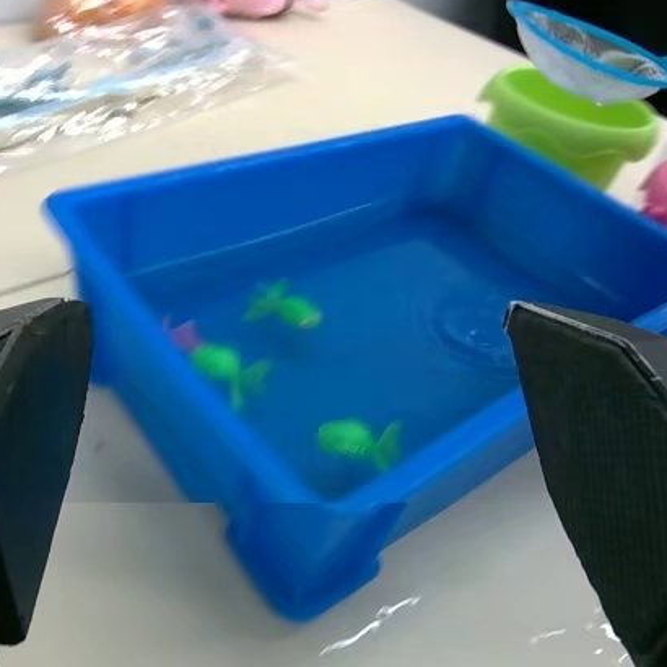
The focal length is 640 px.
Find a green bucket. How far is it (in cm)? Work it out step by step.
Position in the image: (589, 139)
Edges: (495, 77), (644, 157)
Size in the image = sqrt((644 - 495)^2 + (157 - 77)^2) = 169 px
True size ≈ 11.3 cm
Distance from the camera = focal length * true size / size in the image = 640 * 11.3 / 169 = 42.8 cm
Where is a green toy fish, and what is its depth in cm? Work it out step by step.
Position in the image: (218, 361)
Edges: (215, 345), (257, 391)
Size in the image = sqrt((257 - 215)^2 + (391 - 345)^2) = 62 px
True size ≈ 2.9 cm
Distance from the camera = focal length * true size / size in the image = 640 * 2.9 / 62 = 29.9 cm
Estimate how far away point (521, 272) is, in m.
0.41
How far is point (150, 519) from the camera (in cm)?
25.5
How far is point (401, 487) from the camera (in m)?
0.19
